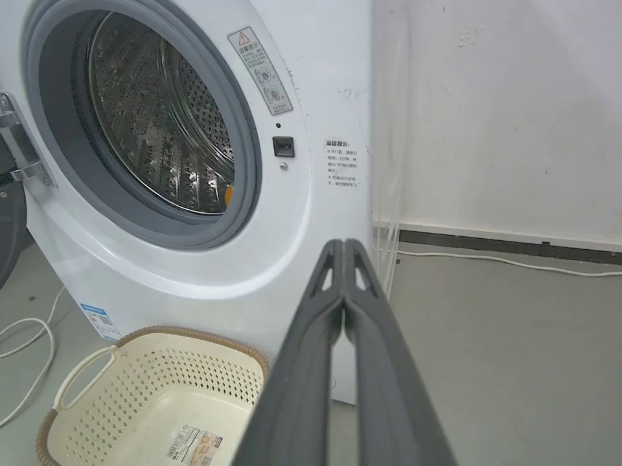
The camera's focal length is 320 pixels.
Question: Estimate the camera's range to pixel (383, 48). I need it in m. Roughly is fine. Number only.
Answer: 0.27

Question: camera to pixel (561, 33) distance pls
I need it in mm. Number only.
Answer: 576

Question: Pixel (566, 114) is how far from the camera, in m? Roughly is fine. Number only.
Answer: 0.65

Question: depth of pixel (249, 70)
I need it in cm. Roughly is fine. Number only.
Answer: 31

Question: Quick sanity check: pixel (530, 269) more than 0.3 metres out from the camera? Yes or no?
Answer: Yes

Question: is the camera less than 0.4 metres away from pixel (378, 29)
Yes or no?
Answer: Yes

